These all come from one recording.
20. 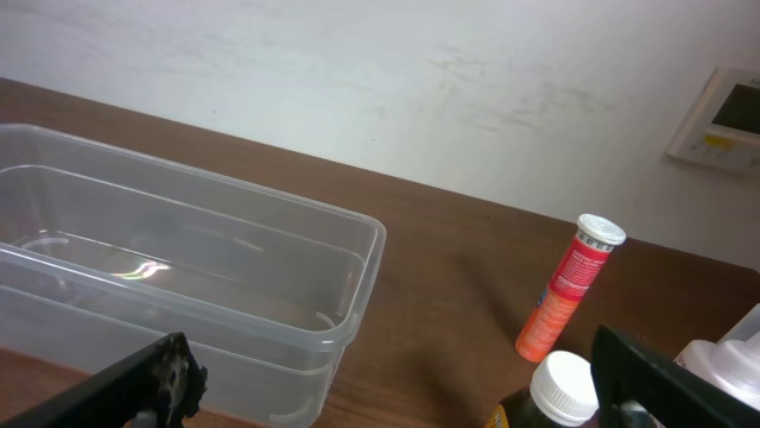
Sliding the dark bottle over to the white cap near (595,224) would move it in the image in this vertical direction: up.
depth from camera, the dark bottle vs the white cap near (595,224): closer
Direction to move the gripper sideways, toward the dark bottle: right.
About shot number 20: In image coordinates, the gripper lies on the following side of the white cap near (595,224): left.
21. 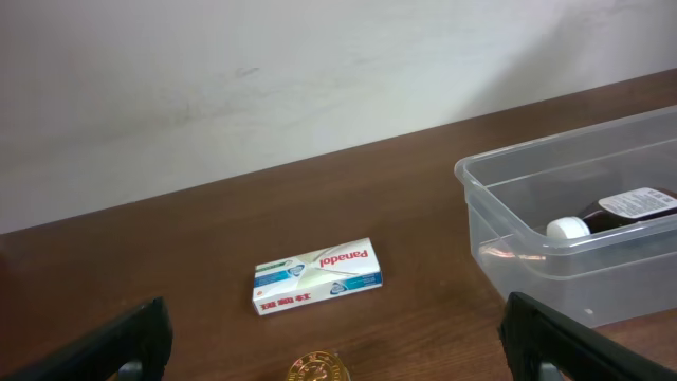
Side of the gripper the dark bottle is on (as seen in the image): right
